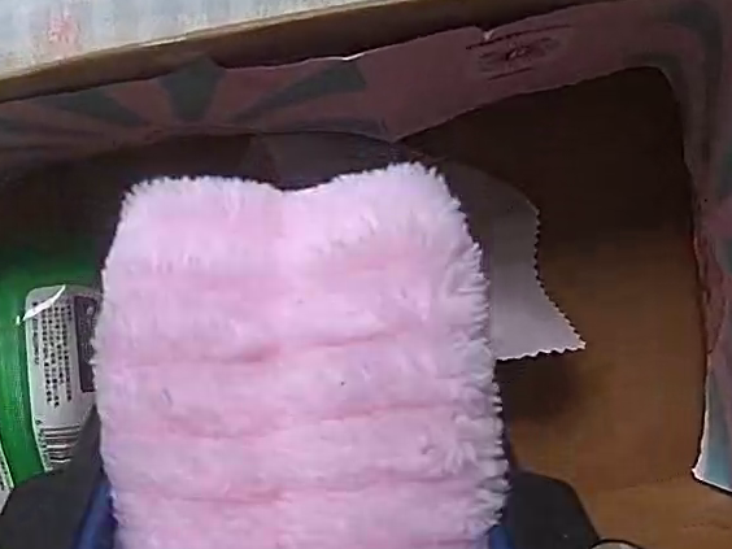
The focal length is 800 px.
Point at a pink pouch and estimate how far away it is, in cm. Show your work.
Position in the image: (295, 362)
Edges: (103, 453), (501, 438)
Apparent size = √((501 − 103)² + (453 − 438)²) = 398 px
Physical size ≈ 4.8 cm
Depth = focal length × physical size / apparent size = 800 × 4.8 / 398 = 9.6 cm
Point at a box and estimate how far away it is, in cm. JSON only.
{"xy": [611, 414], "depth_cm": 23.3}
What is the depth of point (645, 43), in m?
0.193
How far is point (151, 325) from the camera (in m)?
0.094
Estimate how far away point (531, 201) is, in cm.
23.8
